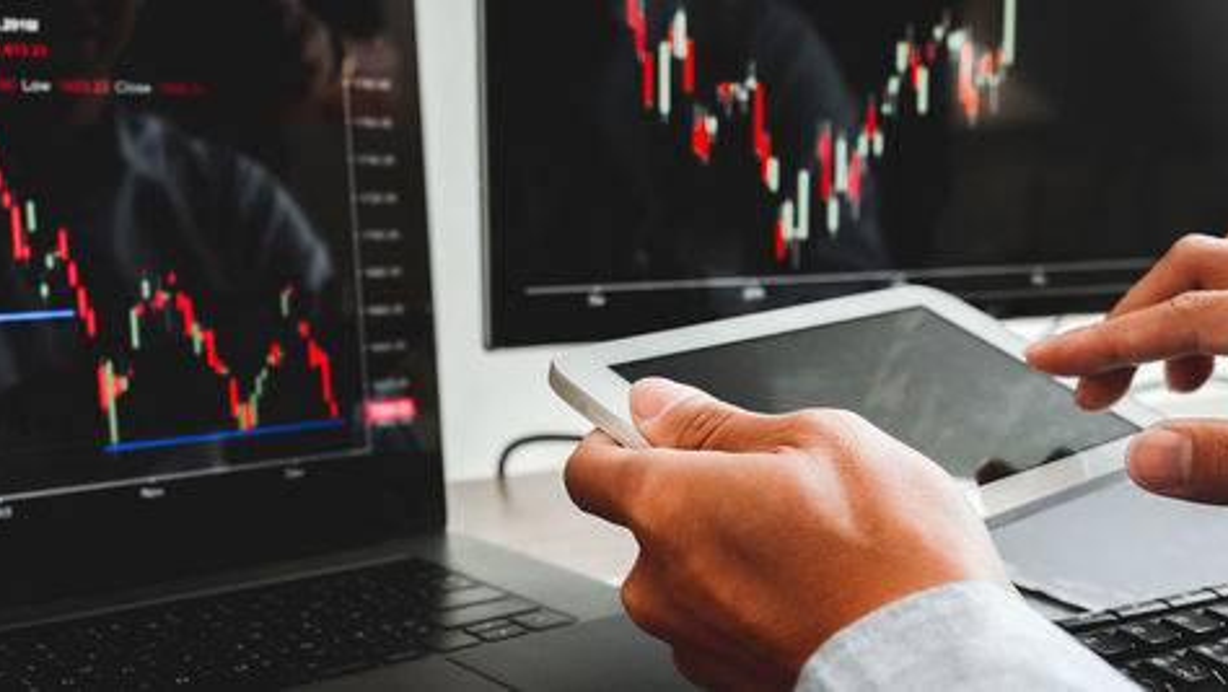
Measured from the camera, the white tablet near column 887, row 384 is 48.1 centimetres away.
